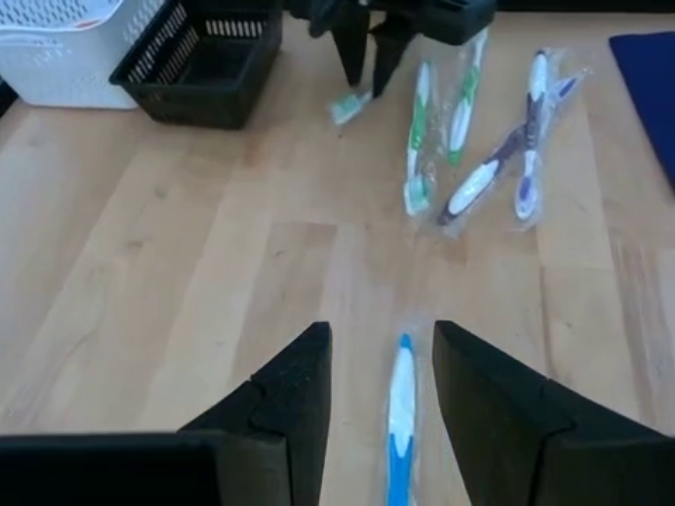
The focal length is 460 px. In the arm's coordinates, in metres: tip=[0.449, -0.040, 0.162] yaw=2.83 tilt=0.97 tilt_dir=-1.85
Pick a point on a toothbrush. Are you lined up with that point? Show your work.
Toothbrush: at (400, 435)
Spot straight below the gripper: (373, 471)
Gap right in the picture ≈ 0.015 m
Gap up in the picture ≈ 0.018 m
Picture right, in the arm's axes = (cos(yaw), sin(yaw)) = (cos(2.83), sin(2.83)) = (-0.952, 0.307)
Picture up, in the arm's axes = (-sin(yaw), cos(yaw)) = (-0.307, -0.952)
Move = gap right · picture right + gap up · picture up = 0.015 · (-0.952, 0.307) + 0.018 · (-0.307, -0.952) = (-0.020, -0.013) m
Target = tip + move = (0.449, -0.040) + (-0.020, -0.013) = (0.429, -0.053) m
Length of the move = √((-0.020)² + (-0.013)²) = 0.024 m
Lined up (within 0.02 m)? 0.024 ≥ 0.02, so no
